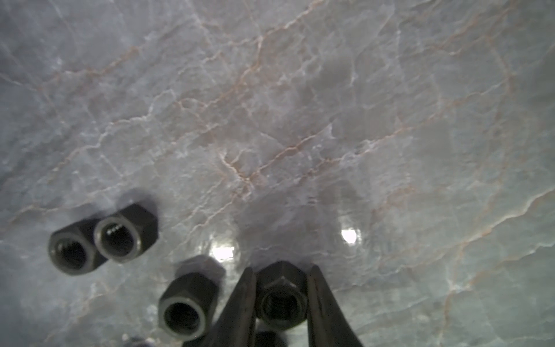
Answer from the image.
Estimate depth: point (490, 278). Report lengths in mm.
92 millimetres
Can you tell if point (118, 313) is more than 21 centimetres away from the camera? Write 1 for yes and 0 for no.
0
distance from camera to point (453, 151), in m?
0.083 metres
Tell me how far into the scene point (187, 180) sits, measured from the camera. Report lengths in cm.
8.9 centimetres
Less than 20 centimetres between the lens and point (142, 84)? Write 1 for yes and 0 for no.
1
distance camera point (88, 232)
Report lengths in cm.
8.6 centimetres
